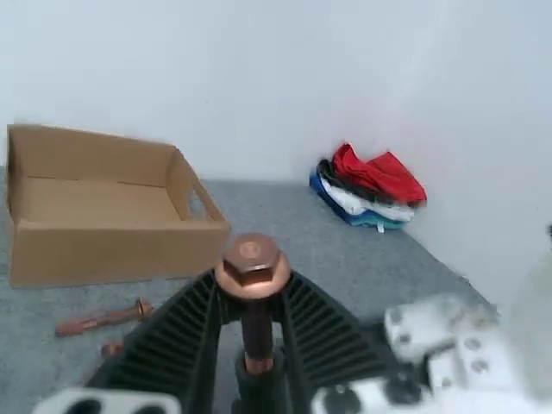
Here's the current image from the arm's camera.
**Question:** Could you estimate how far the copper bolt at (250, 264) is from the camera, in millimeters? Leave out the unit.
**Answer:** 113

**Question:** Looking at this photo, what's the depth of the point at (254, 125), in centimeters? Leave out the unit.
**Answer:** 63.5

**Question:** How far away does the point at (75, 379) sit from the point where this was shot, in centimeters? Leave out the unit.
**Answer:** 27.9

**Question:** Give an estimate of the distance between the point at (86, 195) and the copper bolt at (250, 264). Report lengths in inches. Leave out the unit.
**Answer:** 16.3

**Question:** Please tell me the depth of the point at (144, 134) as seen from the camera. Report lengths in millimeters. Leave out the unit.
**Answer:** 544

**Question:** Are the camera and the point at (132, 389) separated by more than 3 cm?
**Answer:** Yes

